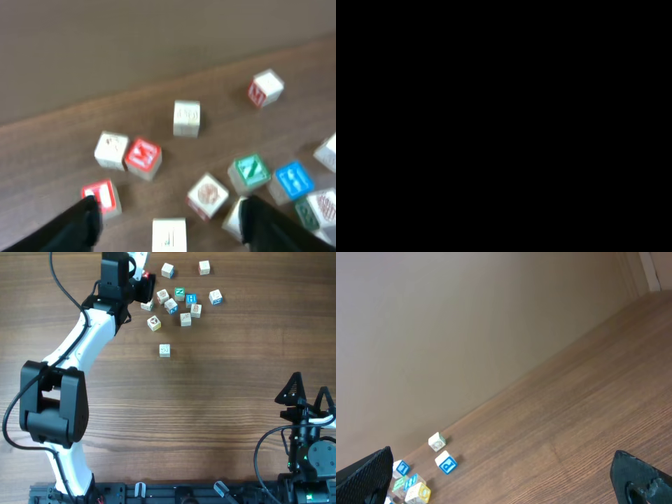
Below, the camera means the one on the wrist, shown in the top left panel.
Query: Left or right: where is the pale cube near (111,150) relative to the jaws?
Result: left
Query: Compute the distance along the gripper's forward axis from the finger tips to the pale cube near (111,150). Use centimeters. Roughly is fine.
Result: 14cm
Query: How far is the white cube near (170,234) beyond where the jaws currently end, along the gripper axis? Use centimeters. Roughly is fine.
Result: 7cm
